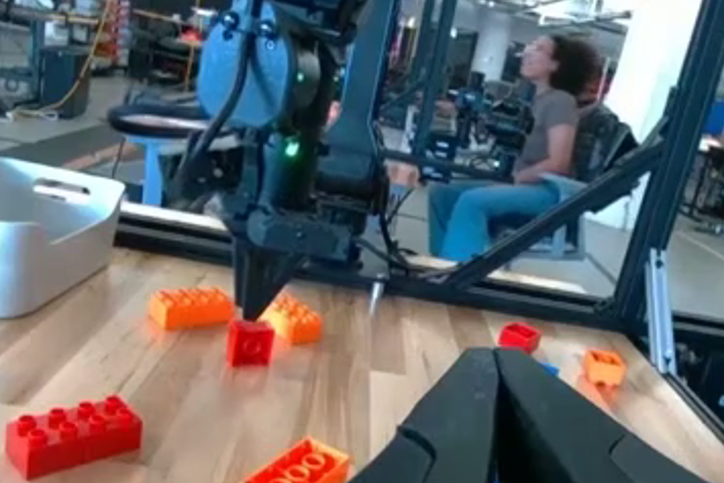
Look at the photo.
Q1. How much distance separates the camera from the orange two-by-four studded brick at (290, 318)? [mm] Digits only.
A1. 599

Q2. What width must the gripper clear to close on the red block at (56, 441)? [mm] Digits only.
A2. 32

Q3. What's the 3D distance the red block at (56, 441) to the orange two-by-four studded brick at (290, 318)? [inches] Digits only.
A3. 9.9

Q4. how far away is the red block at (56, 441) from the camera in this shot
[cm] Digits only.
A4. 36.6

